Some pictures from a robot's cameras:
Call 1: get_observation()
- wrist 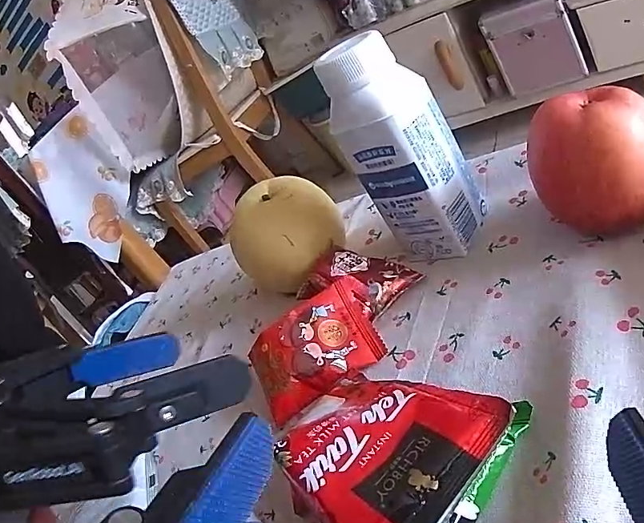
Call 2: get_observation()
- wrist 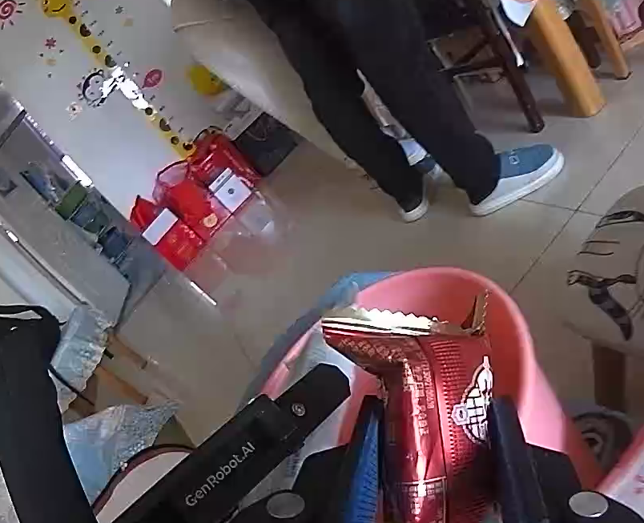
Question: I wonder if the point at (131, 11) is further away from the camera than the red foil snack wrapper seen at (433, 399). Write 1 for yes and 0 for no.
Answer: 1

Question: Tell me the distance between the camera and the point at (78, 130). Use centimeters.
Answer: Around 290.8 centimetres

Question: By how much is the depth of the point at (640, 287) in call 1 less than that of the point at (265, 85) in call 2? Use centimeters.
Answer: 134.9 centimetres

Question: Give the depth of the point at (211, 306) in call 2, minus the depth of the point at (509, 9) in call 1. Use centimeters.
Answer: 115.8 centimetres

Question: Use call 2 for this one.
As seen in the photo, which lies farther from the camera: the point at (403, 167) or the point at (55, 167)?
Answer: The point at (55, 167)

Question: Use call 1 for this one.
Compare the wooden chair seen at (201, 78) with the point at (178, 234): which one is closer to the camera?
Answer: The wooden chair seen at (201, 78)

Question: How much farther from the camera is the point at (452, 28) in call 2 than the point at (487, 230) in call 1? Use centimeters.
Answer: 99.4 centimetres

